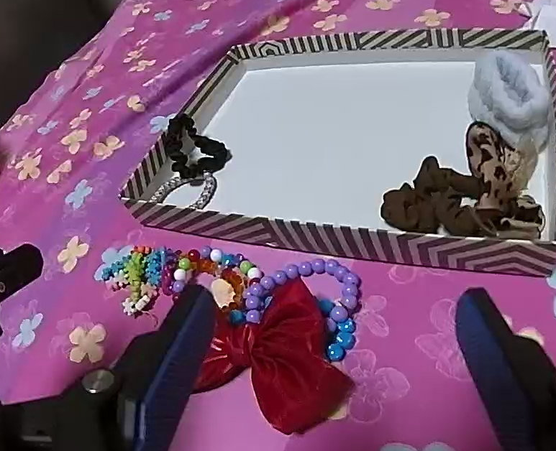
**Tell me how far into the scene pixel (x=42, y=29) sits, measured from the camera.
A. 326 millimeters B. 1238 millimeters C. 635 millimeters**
B

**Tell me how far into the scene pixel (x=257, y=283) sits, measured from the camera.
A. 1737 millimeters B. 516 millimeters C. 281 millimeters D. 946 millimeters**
C

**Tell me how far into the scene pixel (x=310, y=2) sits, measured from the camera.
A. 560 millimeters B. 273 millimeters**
A

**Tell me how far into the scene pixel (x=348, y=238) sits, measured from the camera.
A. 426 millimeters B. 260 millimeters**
B

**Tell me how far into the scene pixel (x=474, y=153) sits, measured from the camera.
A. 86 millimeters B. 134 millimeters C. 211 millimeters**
C

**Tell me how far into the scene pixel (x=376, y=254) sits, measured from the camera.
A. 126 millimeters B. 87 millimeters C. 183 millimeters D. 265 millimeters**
D

